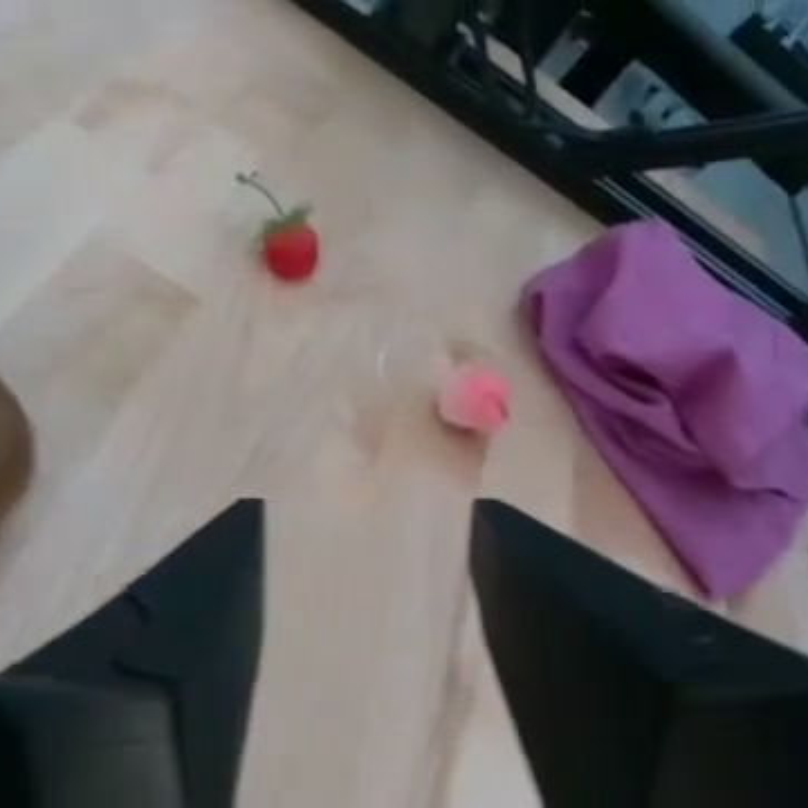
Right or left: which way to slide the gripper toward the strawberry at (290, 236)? left
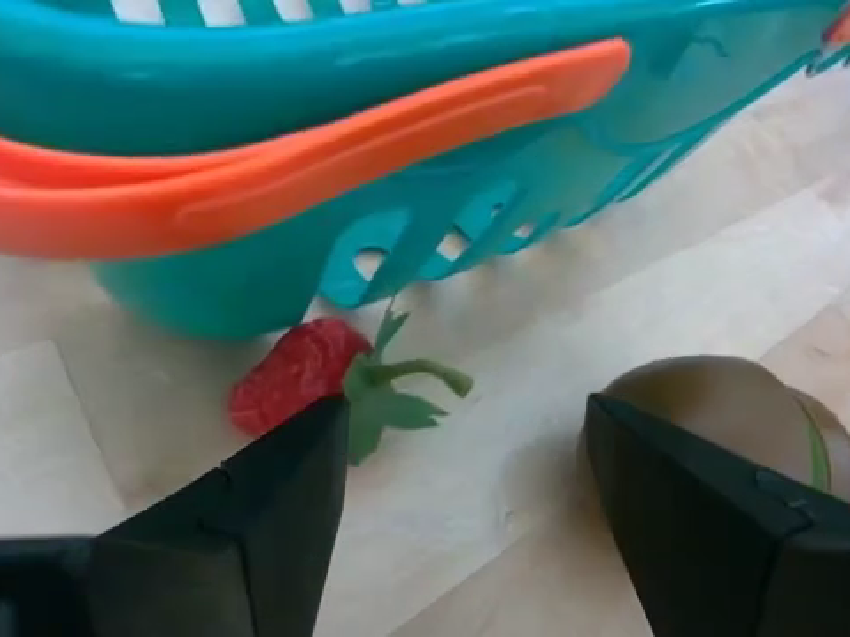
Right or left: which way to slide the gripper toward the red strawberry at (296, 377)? left
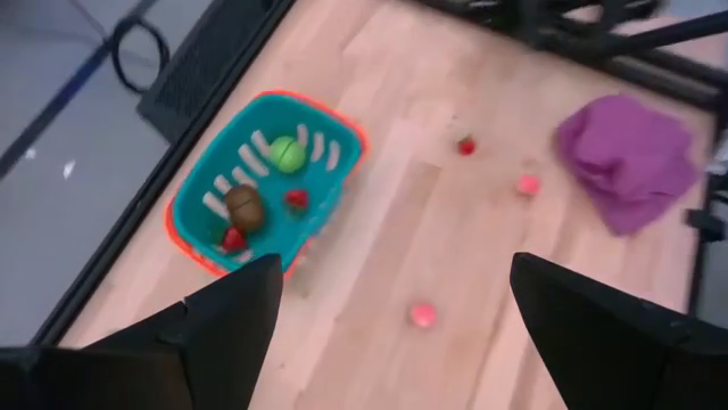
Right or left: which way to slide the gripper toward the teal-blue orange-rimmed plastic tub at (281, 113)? left
